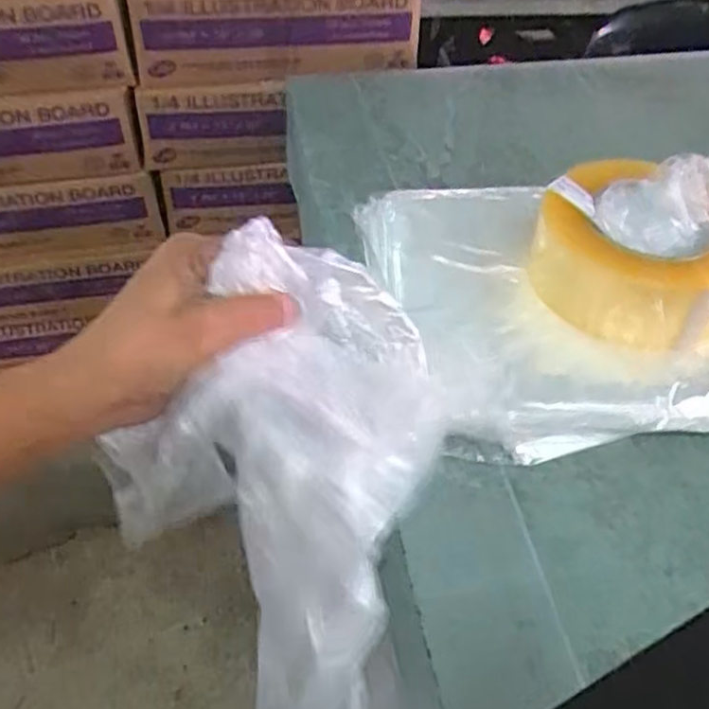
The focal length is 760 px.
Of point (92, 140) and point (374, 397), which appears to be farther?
point (92, 140)

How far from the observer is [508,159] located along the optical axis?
65.0 cm

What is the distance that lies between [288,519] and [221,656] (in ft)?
3.32

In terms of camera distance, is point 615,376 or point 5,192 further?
point 5,192

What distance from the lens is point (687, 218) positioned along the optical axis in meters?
0.47

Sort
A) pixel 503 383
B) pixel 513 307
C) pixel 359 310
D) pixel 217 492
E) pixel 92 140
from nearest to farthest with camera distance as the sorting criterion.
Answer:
pixel 217 492
pixel 359 310
pixel 503 383
pixel 513 307
pixel 92 140

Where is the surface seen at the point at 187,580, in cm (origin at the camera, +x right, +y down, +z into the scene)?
(-28.3, 38.3, 130.4)

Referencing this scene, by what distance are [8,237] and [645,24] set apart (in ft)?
3.68

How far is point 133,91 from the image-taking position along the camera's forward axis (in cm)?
119.8

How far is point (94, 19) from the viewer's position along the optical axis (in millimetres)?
1146

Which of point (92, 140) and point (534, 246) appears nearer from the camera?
point (534, 246)

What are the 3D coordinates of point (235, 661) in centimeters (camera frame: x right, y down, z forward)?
(-18.7, 48.1, 121.1)

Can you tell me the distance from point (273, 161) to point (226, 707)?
865 mm

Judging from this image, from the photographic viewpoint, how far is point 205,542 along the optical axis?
51.84 inches

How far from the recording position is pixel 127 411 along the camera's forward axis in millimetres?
337

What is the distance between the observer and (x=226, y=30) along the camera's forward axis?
1176 mm

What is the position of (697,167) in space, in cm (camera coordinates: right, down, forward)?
(21.4, -11.7, 46.8)

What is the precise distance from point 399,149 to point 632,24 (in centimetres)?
77.1

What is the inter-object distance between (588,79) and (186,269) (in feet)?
2.02

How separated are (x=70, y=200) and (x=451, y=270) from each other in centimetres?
96.4

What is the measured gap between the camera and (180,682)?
3.983 feet

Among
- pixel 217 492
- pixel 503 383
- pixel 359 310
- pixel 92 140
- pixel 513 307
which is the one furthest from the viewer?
pixel 92 140

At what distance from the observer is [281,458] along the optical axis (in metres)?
0.32
